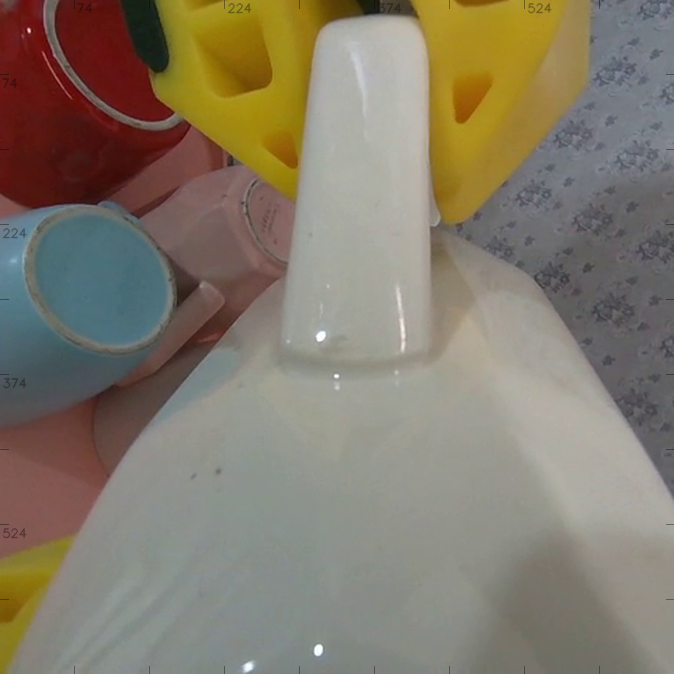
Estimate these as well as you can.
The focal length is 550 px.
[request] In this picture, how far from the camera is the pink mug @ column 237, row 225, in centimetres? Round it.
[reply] 25
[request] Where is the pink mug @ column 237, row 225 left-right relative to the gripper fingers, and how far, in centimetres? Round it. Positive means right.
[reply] -7
